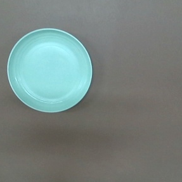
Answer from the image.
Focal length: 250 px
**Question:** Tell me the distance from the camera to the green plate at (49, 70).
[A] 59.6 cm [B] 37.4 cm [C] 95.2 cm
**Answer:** A

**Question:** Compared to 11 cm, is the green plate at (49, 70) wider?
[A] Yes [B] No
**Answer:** A

